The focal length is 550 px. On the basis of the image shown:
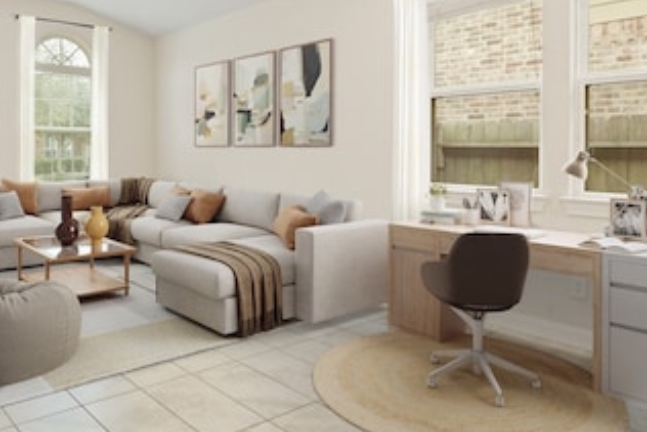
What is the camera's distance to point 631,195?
3.48m

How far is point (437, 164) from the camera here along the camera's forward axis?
4643mm

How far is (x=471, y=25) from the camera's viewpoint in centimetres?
428

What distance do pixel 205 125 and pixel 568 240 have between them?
13.9 feet

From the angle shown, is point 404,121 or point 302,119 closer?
point 404,121

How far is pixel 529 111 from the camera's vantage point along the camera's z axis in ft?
13.5

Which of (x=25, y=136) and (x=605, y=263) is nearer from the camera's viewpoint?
(x=605, y=263)

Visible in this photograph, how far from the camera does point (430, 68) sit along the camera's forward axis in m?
4.56

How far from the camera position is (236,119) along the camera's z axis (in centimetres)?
603

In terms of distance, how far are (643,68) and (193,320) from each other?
3.23m

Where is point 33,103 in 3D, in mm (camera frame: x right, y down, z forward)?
(-3466, -1335, 5871)

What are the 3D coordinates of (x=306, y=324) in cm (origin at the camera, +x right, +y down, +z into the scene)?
(-17, 74, 399)

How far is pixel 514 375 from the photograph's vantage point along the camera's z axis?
134 inches

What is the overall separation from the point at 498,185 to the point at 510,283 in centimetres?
125

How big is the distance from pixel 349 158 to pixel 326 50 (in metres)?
1.03

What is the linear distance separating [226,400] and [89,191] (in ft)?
13.0

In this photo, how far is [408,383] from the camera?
10.3 feet

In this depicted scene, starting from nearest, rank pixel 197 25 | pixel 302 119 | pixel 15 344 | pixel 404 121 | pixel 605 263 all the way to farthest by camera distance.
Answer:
pixel 15 344 → pixel 605 263 → pixel 404 121 → pixel 302 119 → pixel 197 25

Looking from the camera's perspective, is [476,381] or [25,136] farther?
[25,136]

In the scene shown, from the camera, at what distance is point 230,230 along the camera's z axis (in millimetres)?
5065

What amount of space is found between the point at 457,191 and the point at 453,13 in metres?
1.37

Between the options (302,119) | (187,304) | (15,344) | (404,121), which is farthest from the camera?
(302,119)

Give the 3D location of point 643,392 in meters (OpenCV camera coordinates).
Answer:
(1.47, 0.80, 3.10)
